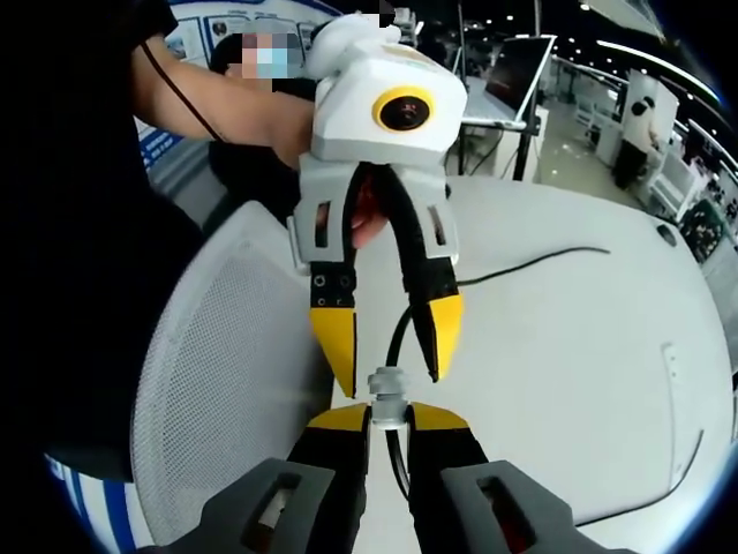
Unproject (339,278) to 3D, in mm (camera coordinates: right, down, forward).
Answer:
(-20, -4, 115)

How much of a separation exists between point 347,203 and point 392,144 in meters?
0.039

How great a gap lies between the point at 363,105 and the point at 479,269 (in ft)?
1.011

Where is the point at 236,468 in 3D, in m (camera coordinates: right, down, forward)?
(-0.150, 0.189, 0.168)

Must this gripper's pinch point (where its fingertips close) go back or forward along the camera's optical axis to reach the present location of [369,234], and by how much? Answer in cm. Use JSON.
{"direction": "forward", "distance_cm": 3.6}

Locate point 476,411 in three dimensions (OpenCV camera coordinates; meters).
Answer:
(0.106, 0.137, 0.230)

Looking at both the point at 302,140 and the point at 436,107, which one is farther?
the point at 302,140

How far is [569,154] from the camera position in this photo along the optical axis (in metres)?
2.238

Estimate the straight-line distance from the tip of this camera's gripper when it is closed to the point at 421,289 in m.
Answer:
0.063

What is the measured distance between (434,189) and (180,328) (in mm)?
256

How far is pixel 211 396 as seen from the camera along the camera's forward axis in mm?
187

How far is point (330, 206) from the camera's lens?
118 mm

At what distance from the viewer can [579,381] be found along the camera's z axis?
222mm

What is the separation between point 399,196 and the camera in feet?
0.426

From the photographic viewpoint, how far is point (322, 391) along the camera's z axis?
29.8 centimetres

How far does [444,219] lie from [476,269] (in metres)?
0.236

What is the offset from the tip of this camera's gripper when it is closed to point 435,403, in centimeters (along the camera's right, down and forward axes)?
(5.6, 6.6, 11.6)

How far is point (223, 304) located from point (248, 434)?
0.149m

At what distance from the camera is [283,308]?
11.84 inches

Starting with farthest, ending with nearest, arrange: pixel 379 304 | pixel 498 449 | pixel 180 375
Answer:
pixel 379 304 → pixel 498 449 → pixel 180 375

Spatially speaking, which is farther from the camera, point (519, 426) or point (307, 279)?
point (307, 279)

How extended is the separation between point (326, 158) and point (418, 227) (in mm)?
61

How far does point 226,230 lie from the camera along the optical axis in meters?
0.230

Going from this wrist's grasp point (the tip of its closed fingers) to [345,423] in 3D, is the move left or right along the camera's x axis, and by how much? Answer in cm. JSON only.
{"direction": "left", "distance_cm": 1.8}

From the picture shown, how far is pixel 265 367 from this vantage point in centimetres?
25.7

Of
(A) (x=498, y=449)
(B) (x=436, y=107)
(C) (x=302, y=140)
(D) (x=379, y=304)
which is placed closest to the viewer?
(B) (x=436, y=107)
